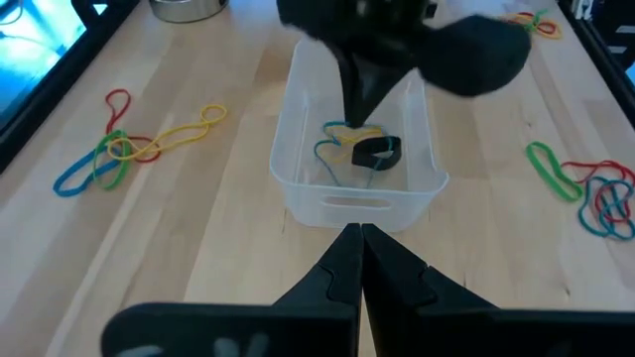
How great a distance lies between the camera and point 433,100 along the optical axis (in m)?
0.41

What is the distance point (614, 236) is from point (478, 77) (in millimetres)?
256

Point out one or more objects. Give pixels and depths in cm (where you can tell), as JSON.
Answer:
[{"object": "bin", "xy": [297, 202], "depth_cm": 26.7}, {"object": "yellow band", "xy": [362, 134]}]

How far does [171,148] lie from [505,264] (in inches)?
14.29

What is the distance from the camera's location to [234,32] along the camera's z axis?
497 millimetres

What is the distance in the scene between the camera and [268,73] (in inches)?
17.32

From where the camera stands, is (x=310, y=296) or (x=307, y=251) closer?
(x=310, y=296)

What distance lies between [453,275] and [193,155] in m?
0.29

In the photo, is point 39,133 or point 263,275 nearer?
point 263,275

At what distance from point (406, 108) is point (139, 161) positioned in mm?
311

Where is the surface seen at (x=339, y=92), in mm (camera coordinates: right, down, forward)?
(24, -111, 400)

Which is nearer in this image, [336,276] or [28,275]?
[336,276]

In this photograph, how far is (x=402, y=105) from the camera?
0.39 meters

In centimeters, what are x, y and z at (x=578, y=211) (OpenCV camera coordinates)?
(25.6, 2.9, 31.5)

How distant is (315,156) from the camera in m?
0.35

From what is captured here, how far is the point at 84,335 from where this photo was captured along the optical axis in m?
0.26

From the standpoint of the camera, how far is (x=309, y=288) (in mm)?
63

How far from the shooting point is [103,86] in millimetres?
425
